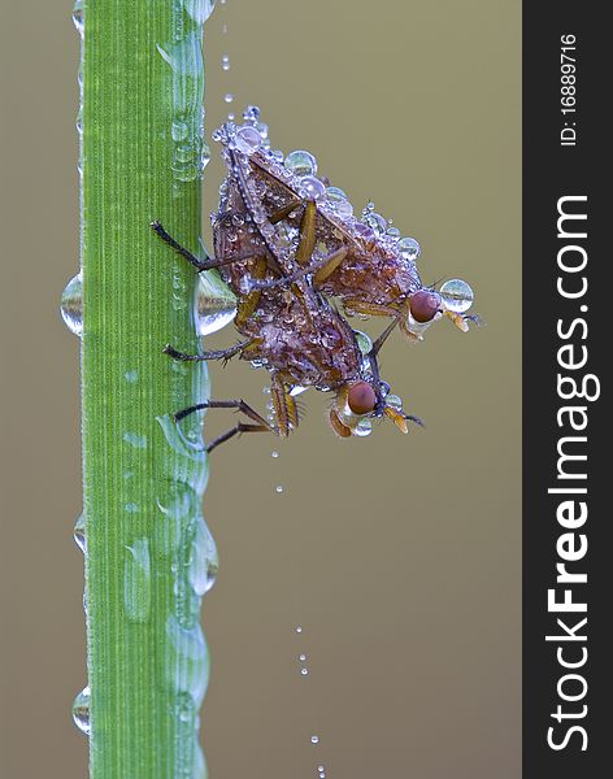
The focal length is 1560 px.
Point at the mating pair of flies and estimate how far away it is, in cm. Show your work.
Position in the image: (303, 286)
Endpoints: (246, 112), (357, 434)
Size in pixels = sqrt((357 - 246)**2 + (434 - 112)**2) = 341 px
Physical size ~ 1.1 cm
Depth = focal length * physical size / size in pixels = 1560 * 1.1 / 341 = 5.0 cm
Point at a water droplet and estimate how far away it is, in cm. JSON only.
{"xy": [186, 660], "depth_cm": 3.6}
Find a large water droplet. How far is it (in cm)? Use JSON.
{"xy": [213, 304], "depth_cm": 3.8}
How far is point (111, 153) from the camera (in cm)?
3.5
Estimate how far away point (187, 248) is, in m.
0.04
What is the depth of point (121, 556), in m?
0.04
